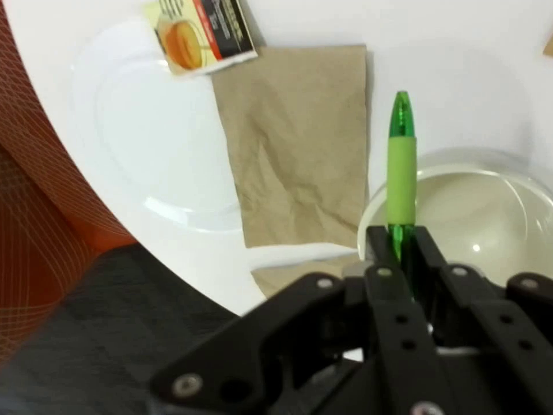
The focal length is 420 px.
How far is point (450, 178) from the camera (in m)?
0.30
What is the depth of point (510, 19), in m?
0.24
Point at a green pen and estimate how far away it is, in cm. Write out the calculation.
Pixel: (401, 142)
Endpoints: (387, 181), (416, 181)
Size in the image = 416 - 387 = 29 px
True size ≈ 1.1 cm
Depth = focal length · true size / size in the image = 420 · 1.1 / 29 = 15.9 cm
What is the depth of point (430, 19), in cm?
24.8
